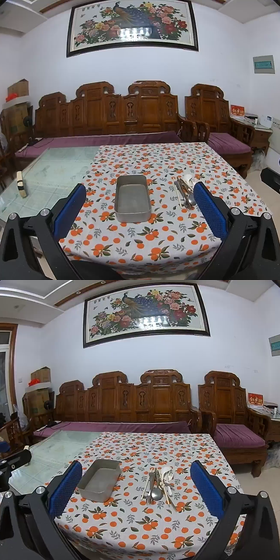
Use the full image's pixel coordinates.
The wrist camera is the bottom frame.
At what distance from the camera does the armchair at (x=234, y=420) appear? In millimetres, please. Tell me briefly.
From the viewpoint of this photo, the armchair at (x=234, y=420) is 1359mm away.
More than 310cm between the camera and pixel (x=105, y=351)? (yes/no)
No.
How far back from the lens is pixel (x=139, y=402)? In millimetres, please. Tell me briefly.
From the viewpoint of this photo, pixel (x=139, y=402) is 1652mm away.
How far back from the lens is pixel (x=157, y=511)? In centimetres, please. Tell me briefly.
The distance between the lens and pixel (x=157, y=511) is 34.8cm.
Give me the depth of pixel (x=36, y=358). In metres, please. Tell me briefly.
Relative to the camera, pixel (x=36, y=358) sits at a depth of 1.852m.
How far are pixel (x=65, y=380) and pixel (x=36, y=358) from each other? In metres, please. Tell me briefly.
Straight-line distance, pixel (x=65, y=380) to pixel (x=36, y=358): 1.014m.
